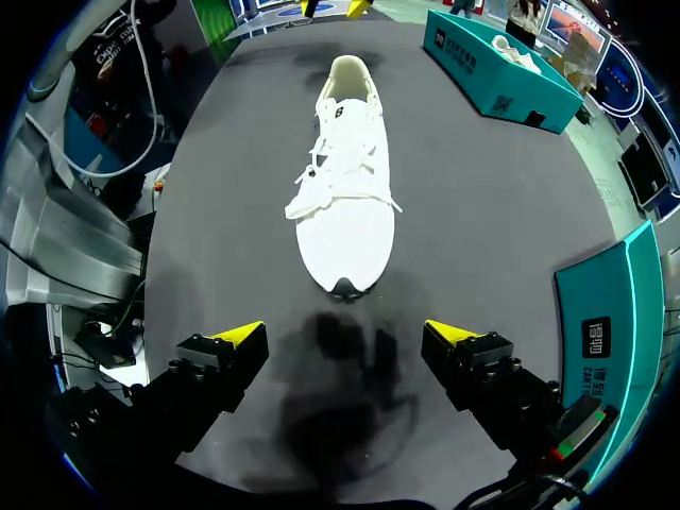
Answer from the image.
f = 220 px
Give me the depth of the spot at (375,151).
19.8 cm

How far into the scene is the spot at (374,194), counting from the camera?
19.1 cm

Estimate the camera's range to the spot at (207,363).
6.2 cm

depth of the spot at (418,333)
22.0 cm

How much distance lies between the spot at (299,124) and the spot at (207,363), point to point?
36.3 cm

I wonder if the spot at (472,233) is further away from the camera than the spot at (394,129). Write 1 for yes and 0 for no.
0

